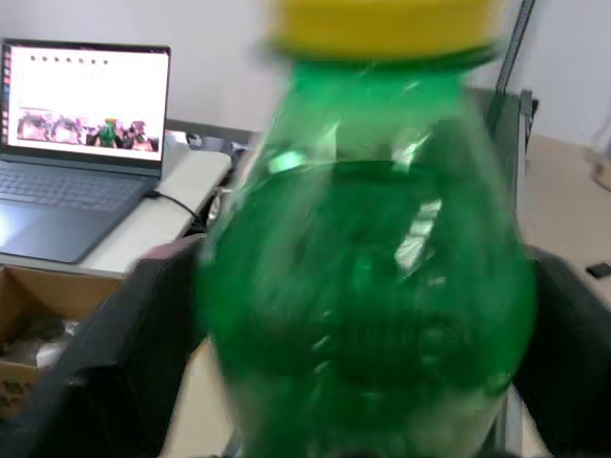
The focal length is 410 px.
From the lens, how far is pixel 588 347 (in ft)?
0.211

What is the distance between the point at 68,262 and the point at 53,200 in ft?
0.579

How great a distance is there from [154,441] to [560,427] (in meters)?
0.070

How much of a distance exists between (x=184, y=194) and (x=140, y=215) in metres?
0.082

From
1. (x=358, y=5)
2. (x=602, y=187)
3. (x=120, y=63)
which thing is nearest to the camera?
(x=358, y=5)

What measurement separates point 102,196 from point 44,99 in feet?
0.804

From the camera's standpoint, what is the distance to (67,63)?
2.339ft

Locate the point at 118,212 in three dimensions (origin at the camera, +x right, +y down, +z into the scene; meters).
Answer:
(-0.293, -0.025, 0.641)

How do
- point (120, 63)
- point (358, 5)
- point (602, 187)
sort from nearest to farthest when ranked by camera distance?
1. point (358, 5)
2. point (602, 187)
3. point (120, 63)

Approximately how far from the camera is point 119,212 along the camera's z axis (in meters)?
0.640

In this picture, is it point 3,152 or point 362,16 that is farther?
point 3,152

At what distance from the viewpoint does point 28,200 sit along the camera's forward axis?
663 millimetres

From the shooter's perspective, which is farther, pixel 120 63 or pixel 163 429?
pixel 120 63

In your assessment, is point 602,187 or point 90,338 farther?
point 602,187

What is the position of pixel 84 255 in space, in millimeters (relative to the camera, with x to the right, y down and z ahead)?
(-305, 37, 563)

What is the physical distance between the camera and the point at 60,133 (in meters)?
0.763

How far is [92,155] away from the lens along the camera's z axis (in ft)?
2.514

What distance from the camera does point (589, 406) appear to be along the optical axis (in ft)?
0.211

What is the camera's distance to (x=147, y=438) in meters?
0.067

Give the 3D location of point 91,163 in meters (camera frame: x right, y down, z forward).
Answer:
(-0.404, -0.125, 0.770)

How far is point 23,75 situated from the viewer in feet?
2.512

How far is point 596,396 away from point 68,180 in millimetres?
811

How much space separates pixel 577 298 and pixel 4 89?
3.265 feet
